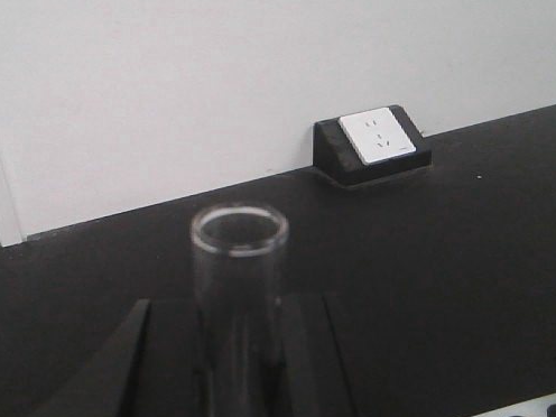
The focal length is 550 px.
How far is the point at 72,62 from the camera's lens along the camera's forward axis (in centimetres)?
61.7

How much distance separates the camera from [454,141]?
90.1 centimetres

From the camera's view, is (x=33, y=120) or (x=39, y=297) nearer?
(x=39, y=297)

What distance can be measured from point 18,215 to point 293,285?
0.350 metres

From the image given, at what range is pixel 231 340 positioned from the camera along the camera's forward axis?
0.094 meters

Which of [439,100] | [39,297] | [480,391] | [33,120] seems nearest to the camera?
[480,391]

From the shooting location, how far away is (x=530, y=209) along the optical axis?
2.322 ft

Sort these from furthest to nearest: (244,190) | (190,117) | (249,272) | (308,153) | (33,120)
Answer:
(308,153) → (244,190) → (190,117) → (33,120) → (249,272)

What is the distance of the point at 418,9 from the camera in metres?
0.814

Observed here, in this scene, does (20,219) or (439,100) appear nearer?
(20,219)

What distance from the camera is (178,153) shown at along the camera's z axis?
72.8 centimetres

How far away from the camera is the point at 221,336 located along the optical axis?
9.4 centimetres

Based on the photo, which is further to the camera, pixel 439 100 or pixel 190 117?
pixel 439 100

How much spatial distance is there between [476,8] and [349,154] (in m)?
0.314

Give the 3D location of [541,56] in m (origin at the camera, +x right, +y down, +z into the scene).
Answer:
(0.443, -0.257, 0.973)

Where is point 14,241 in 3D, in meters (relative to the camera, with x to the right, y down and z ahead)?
(-0.323, 0.041, 0.657)

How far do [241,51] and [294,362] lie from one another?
0.661 meters

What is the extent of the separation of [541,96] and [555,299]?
57.9 cm

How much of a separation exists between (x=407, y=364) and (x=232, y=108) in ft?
1.343

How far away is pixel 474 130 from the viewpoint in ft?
3.094

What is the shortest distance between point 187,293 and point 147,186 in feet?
0.698

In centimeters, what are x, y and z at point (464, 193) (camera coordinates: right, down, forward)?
(24.3, -2.0, 74.8)

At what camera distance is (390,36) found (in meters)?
0.811
